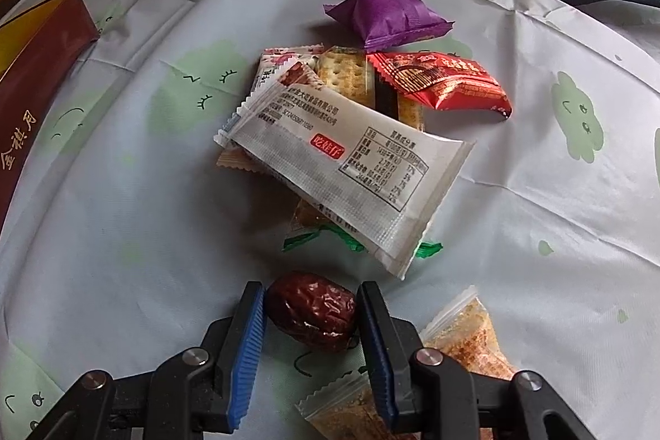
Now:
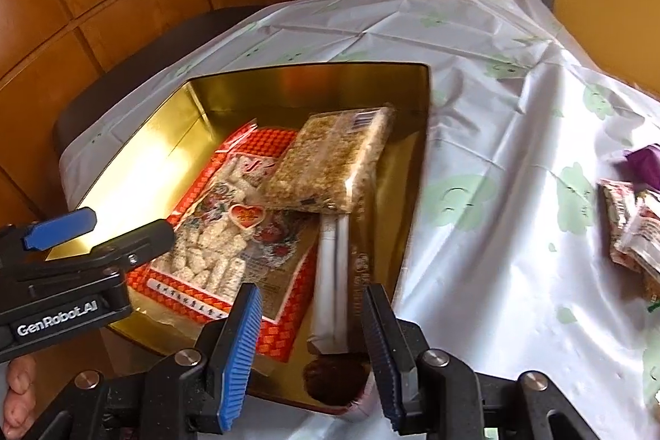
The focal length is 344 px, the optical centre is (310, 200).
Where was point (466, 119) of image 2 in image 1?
[125, 28]
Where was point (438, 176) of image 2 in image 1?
[63, 100]
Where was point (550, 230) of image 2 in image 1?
[134, 134]
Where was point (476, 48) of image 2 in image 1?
out of view
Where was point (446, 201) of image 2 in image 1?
[58, 126]
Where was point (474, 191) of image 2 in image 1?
[91, 107]
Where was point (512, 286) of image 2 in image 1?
[69, 215]
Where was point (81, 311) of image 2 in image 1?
moved
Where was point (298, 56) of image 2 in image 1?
hidden
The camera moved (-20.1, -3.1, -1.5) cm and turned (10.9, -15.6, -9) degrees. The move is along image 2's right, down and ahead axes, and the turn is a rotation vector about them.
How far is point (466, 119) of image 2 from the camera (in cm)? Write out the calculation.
In image 1: (125, 28)
Lens distortion: too large to triangulate
Estimated depth: about 28.2 cm
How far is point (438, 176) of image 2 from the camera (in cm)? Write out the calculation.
In image 1: (63, 100)
Lens distortion: too large to triangulate
Estimated depth: about 24.9 cm
